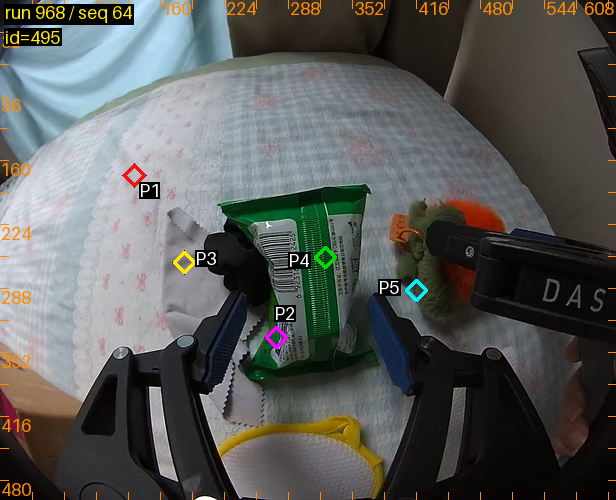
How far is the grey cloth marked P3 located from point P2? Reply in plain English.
Straight line: 99 millimeters.

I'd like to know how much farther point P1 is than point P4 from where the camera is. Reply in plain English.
It's 115 millimeters farther away.

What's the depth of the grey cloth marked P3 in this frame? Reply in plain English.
168 millimeters or so.

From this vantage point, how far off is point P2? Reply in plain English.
120 millimeters or so.

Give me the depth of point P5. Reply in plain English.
143 millimeters or so.

